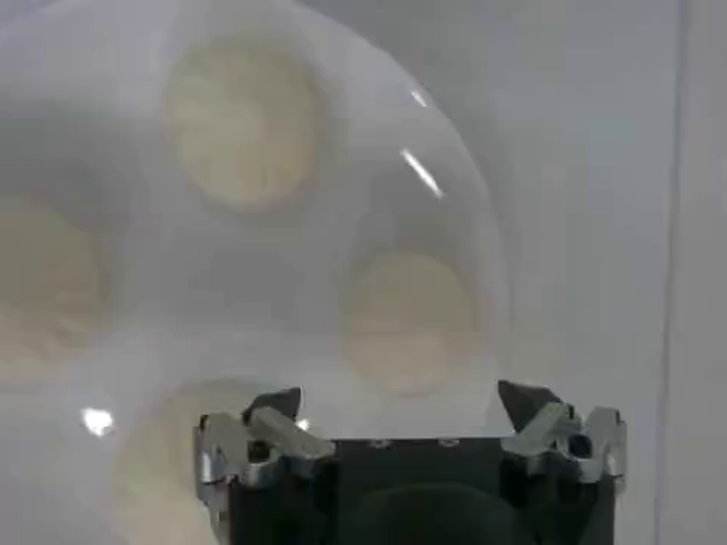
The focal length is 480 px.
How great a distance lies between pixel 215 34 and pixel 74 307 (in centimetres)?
15.2

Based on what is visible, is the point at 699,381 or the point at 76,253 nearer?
the point at 76,253

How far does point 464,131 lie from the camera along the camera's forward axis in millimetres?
307

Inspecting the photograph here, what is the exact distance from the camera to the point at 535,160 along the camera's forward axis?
1.060ft

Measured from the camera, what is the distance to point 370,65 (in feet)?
0.87

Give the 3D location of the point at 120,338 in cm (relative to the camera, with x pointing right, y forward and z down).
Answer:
(-12.1, 24.4, 3.3)

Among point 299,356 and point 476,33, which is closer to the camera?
point 299,356

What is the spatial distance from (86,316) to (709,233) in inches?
17.07

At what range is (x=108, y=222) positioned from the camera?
242 mm

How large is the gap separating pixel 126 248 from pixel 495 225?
0.21 meters

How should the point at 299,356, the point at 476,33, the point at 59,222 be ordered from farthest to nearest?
the point at 476,33
the point at 299,356
the point at 59,222

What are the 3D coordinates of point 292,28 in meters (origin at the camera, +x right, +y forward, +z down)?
(-0.037, 0.254, -0.127)

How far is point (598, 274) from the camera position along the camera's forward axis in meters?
0.34

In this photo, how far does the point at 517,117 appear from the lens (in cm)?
31.9

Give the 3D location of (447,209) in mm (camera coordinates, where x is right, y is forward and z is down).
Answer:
(51, 292, -38)

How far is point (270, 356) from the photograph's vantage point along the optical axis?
0.874ft

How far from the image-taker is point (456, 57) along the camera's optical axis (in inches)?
12.05

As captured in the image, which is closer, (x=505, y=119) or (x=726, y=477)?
(x=505, y=119)

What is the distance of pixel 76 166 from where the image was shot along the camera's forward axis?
0.777ft

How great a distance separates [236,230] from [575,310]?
0.765 feet

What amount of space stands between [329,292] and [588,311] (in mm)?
190

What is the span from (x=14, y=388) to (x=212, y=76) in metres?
0.18

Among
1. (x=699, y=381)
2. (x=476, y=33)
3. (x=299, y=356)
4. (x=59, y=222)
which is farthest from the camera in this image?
(x=699, y=381)
